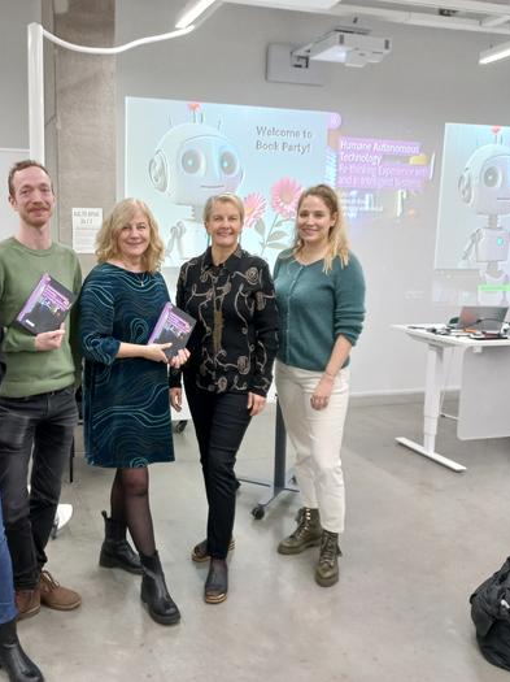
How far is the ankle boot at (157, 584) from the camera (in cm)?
269.1
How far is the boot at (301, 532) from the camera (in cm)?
329.1
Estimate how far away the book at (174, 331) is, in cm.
254.0
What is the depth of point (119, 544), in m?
2.992
